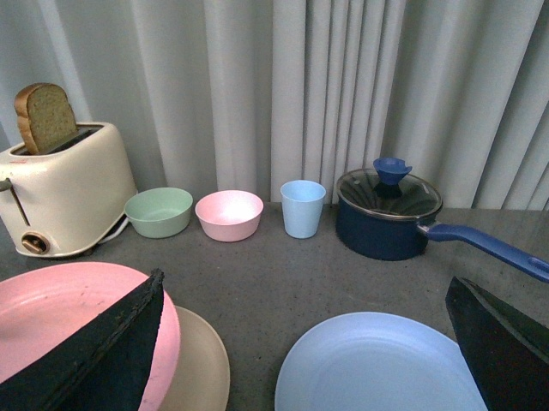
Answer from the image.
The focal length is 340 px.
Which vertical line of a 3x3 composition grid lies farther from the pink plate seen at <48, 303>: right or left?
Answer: right
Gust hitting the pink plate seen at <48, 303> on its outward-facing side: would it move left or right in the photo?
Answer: right
